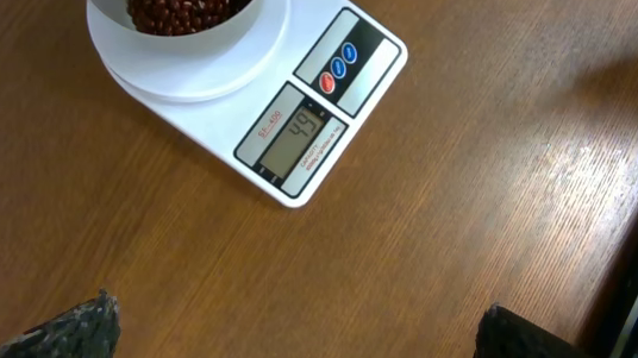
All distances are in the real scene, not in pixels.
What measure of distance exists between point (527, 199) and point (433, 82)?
0.115 meters

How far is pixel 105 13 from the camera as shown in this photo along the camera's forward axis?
21.9 cm

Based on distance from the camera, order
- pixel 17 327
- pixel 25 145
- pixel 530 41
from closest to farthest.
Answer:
pixel 17 327, pixel 25 145, pixel 530 41

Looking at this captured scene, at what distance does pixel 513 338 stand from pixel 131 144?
0.285 metres

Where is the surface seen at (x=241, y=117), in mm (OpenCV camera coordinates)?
(-56, -44, 275)

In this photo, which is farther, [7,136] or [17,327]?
[7,136]

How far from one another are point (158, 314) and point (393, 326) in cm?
16.9

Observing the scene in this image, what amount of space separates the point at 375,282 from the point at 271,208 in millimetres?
93

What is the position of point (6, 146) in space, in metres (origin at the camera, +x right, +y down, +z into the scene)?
(-0.241, -0.025, 0.286)

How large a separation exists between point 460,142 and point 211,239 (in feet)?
0.667

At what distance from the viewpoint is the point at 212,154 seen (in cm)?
27.2

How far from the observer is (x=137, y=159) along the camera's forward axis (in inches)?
11.39

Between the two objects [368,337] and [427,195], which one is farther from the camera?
[427,195]

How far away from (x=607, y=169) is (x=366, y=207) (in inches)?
7.57

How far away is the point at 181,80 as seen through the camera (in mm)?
261

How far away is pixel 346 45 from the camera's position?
29.2cm

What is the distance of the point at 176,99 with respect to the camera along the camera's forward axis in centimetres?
26.3

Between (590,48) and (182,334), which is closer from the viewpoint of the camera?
(182,334)

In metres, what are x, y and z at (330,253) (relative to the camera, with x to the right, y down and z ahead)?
(0.008, 0.055, 0.284)

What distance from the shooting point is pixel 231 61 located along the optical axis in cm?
26.6

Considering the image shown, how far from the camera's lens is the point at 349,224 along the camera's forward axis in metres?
0.288

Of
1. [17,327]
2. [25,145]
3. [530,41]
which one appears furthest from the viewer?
[530,41]

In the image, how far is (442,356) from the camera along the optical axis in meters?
0.275
